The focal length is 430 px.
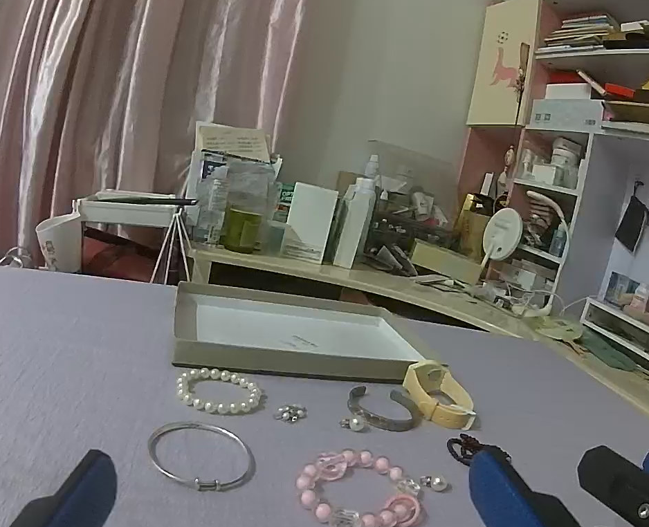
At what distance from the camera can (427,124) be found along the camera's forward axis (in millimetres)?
1443

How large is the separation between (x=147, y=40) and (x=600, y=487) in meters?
1.281

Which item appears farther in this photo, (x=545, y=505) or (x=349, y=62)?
(x=349, y=62)

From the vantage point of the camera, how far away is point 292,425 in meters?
0.316

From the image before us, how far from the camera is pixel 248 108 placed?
1237 millimetres

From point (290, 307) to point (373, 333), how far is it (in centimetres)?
12.1

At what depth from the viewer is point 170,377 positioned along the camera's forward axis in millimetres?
341

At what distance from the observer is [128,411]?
27.5 cm

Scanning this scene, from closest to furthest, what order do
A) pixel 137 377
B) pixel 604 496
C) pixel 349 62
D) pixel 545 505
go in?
1. pixel 545 505
2. pixel 604 496
3. pixel 137 377
4. pixel 349 62

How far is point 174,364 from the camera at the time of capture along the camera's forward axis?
0.362 meters

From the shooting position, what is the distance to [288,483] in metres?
0.246

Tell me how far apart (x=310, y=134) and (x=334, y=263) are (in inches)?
18.69

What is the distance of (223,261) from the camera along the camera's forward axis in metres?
0.889

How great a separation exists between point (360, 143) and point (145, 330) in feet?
3.664

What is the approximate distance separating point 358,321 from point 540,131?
1010 mm

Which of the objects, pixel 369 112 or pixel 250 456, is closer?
pixel 250 456

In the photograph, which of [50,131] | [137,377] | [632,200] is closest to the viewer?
[137,377]

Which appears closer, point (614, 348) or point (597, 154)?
point (614, 348)

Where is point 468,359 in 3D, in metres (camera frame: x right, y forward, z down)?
(0.209, 0.576, 0.132)

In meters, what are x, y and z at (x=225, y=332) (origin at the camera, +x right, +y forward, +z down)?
(-0.111, 0.466, 0.076)

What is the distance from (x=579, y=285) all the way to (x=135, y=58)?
1.398 metres

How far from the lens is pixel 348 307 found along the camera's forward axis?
0.605 meters

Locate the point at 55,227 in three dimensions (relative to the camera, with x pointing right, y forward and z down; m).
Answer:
(-0.495, 0.677, -0.087)
